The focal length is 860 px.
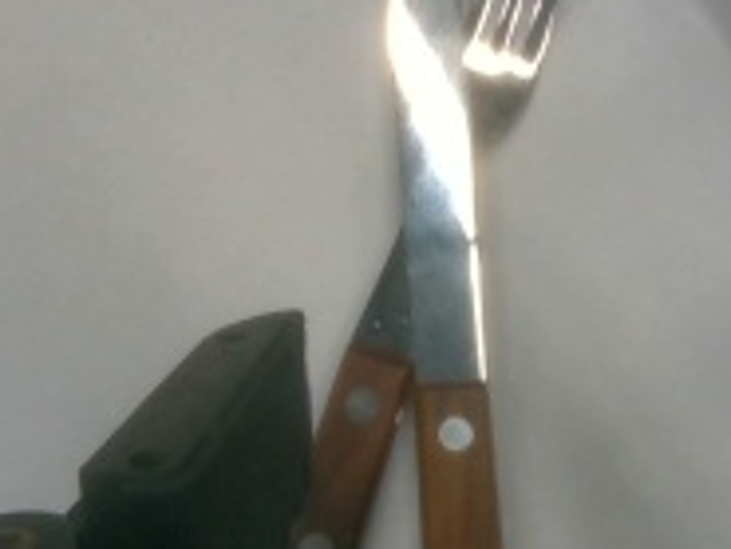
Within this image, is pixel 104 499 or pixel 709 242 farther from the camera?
pixel 709 242

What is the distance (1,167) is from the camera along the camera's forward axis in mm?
184

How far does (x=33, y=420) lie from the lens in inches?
6.86

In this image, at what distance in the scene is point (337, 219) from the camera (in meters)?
0.17

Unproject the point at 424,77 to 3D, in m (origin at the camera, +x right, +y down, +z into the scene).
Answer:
(0.012, -0.040, 0.174)

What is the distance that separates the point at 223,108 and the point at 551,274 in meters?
0.07

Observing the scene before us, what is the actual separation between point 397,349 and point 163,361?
46 mm

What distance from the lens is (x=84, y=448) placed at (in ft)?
0.56

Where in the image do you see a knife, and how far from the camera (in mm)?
[436, 231], 164 mm

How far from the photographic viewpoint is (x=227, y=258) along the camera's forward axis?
17.6 centimetres

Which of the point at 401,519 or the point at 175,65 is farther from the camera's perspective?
the point at 175,65

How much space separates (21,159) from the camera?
0.18 metres

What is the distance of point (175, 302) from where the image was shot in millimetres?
175

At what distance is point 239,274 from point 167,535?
108mm

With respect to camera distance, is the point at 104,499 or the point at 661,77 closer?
the point at 104,499

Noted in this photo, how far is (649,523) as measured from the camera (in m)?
0.16

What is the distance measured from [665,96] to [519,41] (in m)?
0.03

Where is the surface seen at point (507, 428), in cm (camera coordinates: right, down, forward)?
(2.8, 3.0, 16.3)
